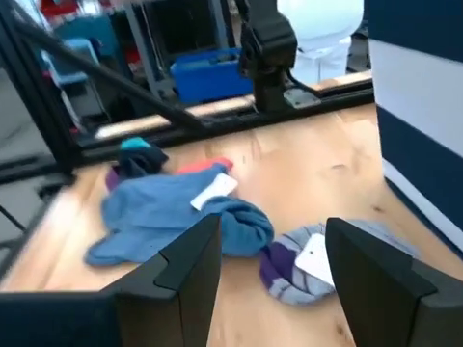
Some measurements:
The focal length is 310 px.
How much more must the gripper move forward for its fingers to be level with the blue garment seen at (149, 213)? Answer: Roughly 21.9 centimetres ahead of the tips.
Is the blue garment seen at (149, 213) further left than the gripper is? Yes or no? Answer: yes
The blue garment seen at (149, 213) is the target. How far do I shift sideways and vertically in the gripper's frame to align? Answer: Go 12.0 centimetres left and 10.9 centimetres down.
